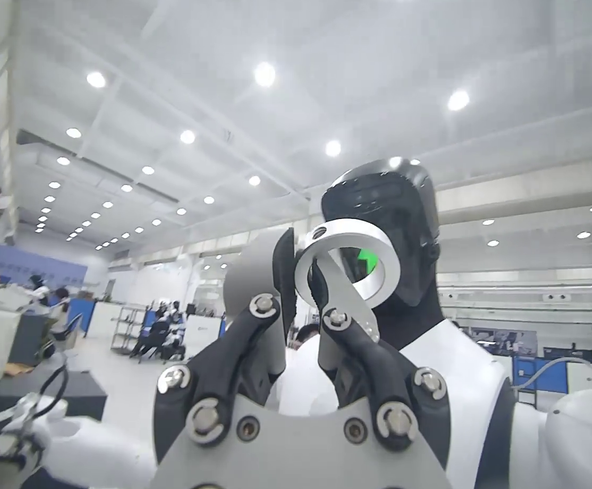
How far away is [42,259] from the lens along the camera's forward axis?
226.85 inches

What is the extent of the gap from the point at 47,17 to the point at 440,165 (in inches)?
216.92

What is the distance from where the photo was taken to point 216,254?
6894mm

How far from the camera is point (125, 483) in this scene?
0.412 m

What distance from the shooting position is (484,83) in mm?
2757

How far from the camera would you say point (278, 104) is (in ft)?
11.269

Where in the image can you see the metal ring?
[353, 231]

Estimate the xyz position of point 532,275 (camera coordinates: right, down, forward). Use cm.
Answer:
(479.9, 61.0, 479.5)

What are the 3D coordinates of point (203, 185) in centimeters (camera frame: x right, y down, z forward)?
(-194.6, -122.8, 536.5)

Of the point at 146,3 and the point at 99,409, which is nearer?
the point at 99,409

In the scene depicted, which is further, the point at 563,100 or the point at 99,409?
the point at 563,100

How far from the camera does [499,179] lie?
3883mm

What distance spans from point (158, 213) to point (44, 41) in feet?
13.127

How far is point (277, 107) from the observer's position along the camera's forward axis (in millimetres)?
3480

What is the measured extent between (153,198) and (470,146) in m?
6.443

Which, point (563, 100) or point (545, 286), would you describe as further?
point (545, 286)

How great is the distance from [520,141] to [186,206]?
652.6 centimetres

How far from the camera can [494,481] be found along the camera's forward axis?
0.216 metres
